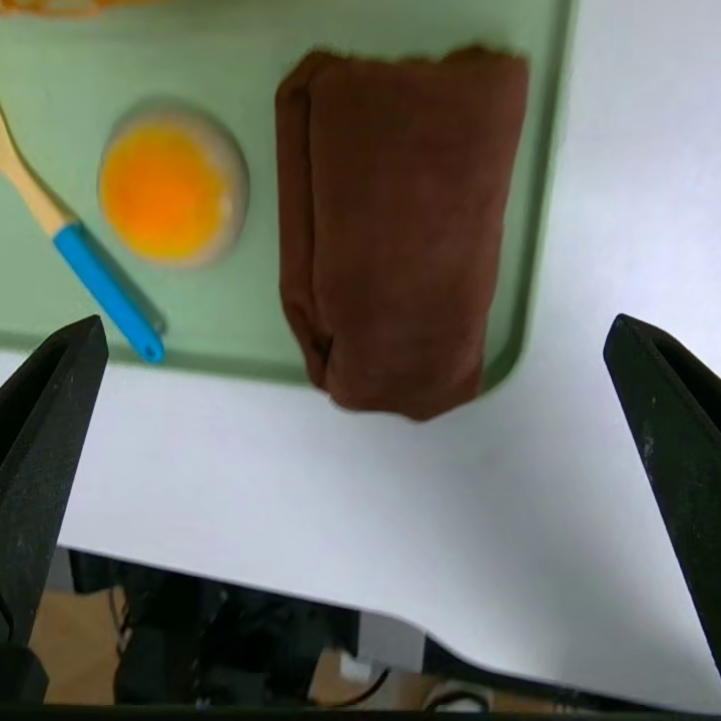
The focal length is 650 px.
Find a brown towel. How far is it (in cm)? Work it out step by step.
Location: (397, 128)
Edges: (402, 62), (402, 413)
Size in the image = 413 − 62 = 351 px
True size ≈ 12.5 cm
Depth = focal length × true size ÷ size in the image = 650 × 12.5 ÷ 351 = 23.1 cm
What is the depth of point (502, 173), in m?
0.226
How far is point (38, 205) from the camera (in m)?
0.309
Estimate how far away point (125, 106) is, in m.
0.289
